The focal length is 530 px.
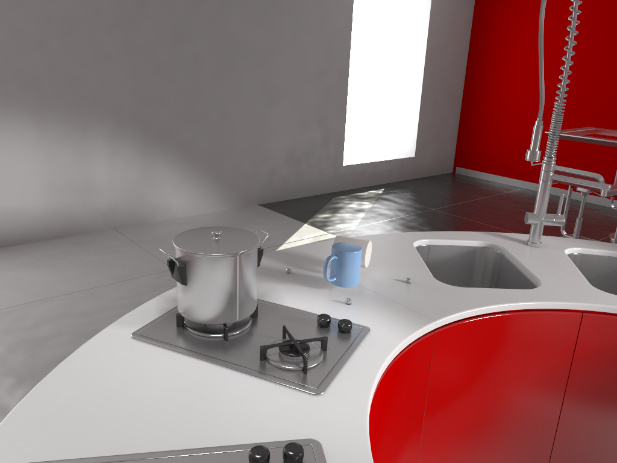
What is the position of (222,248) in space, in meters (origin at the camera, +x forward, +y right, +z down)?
(1.12, -0.18, 0.03)

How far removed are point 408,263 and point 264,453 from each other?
37.8 inches

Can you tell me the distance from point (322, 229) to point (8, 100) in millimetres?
2639

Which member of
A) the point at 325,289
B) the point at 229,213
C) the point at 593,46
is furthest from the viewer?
the point at 593,46

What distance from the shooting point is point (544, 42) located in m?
6.36

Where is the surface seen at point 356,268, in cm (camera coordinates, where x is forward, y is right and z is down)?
(140, 13, 10)

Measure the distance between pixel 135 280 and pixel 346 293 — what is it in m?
2.51

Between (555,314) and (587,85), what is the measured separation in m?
5.60

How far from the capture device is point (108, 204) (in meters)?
4.49

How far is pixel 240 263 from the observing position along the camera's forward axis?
112cm

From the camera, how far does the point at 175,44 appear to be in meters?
4.51

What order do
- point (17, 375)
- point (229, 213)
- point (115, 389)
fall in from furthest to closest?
point (229, 213) > point (17, 375) > point (115, 389)

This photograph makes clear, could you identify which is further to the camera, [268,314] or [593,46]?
[593,46]

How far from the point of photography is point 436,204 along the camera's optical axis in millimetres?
5858

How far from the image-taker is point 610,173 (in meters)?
6.05

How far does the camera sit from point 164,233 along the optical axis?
4526mm

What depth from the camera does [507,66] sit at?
6757mm

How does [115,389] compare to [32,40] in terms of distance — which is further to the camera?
[32,40]

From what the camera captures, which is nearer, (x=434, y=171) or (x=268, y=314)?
(x=268, y=314)

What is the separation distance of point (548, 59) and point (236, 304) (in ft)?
21.0

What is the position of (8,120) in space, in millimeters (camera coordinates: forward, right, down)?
(3852, -2161, -797)

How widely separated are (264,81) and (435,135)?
2912mm

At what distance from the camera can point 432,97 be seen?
272 inches
